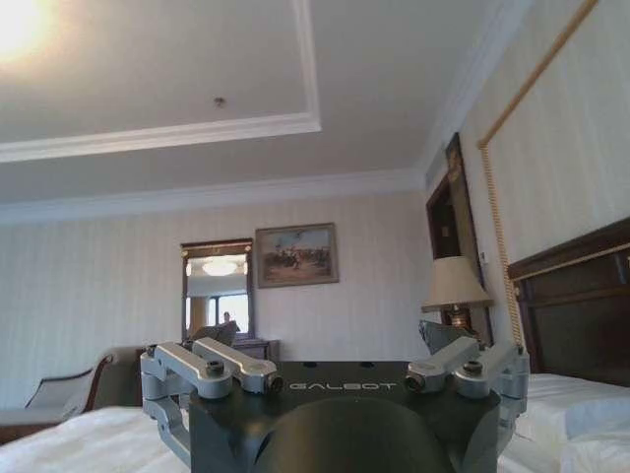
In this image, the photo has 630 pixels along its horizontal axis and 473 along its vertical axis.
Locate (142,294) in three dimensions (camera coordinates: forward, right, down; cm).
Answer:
(382.7, -167.7, 55.1)

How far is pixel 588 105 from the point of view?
1.369 m

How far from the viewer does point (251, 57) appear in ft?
7.846

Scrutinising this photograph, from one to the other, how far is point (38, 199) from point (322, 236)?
2.992m

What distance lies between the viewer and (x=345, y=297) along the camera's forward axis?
3684 mm

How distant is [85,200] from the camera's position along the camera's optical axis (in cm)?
408.9

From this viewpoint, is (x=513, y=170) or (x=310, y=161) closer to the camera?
(x=513, y=170)

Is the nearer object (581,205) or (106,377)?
(581,205)

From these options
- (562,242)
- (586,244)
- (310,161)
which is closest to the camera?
(586,244)

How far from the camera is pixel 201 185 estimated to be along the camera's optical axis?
3934 mm

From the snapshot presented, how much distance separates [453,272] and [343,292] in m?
1.505

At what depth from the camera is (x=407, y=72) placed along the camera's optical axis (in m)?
2.464

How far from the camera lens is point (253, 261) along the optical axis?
382.4 centimetres

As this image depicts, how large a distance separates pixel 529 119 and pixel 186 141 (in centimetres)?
241.0

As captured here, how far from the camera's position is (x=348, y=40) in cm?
215.8

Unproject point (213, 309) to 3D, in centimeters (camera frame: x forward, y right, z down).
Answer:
(372.5, -94.2, 68.7)

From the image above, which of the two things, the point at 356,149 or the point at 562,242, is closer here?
the point at 562,242

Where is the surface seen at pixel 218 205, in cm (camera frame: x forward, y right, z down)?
(399.2, -95.7, -34.5)

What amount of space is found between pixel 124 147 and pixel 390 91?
212.9 centimetres

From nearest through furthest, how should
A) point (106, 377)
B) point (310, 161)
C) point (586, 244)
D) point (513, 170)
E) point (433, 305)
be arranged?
point (586, 244) → point (513, 170) → point (433, 305) → point (106, 377) → point (310, 161)

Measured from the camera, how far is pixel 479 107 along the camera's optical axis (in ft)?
7.650

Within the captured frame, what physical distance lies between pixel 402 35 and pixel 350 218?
1.951m

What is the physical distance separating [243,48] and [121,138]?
1.433 m
